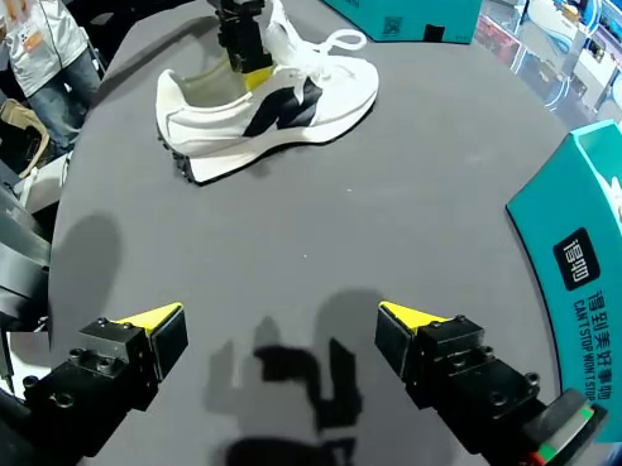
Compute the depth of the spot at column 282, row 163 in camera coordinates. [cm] The depth is 30.2 centimeters.
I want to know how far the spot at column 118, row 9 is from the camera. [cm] Its depth is about 123.9 centimeters.
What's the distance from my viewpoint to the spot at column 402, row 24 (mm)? I'd say 397 millimeters.
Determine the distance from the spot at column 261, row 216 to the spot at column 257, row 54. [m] I'd say 0.160 meters.
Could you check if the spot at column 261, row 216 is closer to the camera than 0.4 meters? yes
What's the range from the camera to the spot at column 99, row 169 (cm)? It's about 30.5 centimeters away.
